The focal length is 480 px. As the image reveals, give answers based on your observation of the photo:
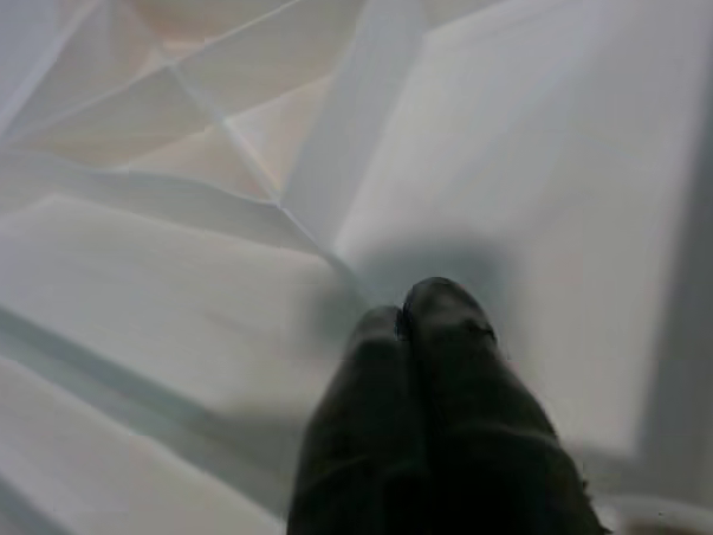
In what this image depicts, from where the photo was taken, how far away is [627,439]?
9.1 cm

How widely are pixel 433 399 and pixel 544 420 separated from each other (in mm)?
15

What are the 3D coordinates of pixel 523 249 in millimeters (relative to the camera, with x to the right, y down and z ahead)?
(40, -4, 116)

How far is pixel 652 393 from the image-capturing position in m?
0.09

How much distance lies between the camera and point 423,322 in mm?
77

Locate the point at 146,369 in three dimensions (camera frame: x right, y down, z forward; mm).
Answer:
(-67, 33, 154)

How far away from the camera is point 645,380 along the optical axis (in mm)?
93

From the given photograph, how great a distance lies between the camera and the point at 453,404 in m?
0.06

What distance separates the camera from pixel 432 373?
67 millimetres

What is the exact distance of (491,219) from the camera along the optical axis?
0.12 metres

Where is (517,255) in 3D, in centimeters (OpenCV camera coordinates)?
(3.9, -0.3, 11.6)

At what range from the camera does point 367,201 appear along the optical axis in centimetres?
14.4

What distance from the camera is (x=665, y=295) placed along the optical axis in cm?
9.8
